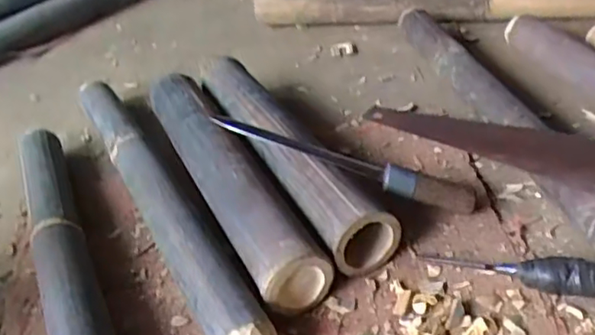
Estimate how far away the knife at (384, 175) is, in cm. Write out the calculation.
Opposite edges: (213, 120), (476, 199)
Actual size parallel to the image plane ≈ 32.8 cm
Size in pixels = √((476 - 213)² + (199 - 120)²) = 275 px
Focal length ≈ 610 px
Depth = focal length × actual size / size in pixels = 610 × 32.8 / 275 = 72.8 cm
